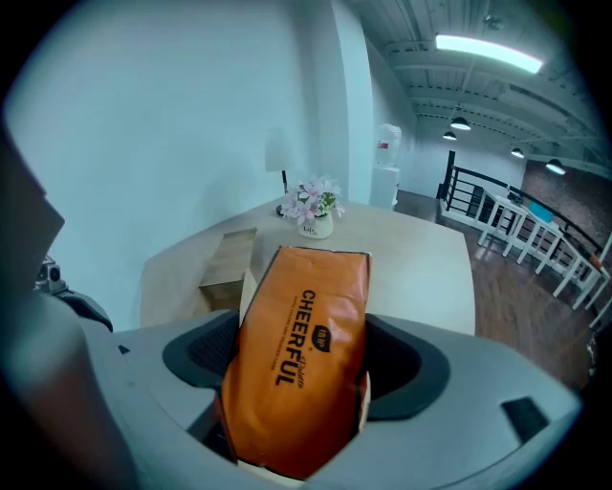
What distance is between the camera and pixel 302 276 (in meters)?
0.11

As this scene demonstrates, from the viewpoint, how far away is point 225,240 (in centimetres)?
39.7

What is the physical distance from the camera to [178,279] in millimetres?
366

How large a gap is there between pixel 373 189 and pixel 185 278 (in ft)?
5.75

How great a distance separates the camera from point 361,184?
47.67 inches

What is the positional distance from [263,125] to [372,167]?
114.3 cm

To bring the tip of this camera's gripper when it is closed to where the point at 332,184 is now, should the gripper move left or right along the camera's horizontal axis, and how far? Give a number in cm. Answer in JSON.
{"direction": "right", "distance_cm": 9.1}

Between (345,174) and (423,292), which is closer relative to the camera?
(423,292)

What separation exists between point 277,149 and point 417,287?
650 millimetres

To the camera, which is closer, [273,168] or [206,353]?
[206,353]

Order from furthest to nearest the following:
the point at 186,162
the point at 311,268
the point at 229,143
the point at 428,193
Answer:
the point at 428,193 > the point at 229,143 > the point at 186,162 > the point at 311,268

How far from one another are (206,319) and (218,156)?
772 mm

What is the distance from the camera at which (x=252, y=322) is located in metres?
0.09

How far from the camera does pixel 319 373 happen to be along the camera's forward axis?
0.230 ft

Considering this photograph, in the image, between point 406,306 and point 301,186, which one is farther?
point 301,186

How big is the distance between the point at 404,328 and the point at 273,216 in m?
0.66

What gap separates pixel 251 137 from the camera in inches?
25.60

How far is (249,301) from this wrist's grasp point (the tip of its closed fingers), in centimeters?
16.0

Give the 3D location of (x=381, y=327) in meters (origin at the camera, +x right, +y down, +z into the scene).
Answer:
(0.048, 0.052, 0.076)

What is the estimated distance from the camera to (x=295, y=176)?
3.147 feet

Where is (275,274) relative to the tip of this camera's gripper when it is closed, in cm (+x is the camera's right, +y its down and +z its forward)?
(-1.5, -2.9, 0.6)

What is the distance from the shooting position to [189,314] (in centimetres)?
26.9

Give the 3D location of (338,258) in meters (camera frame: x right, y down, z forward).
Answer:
(0.029, 0.012, 0.117)

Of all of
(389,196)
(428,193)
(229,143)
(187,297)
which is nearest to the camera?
(187,297)

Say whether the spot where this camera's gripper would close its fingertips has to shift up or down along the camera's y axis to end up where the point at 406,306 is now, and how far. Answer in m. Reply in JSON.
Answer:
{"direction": "down", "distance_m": 0.079}

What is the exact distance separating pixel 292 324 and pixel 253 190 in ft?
2.74

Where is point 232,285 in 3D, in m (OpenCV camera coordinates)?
(-0.139, 0.082, 0.261)
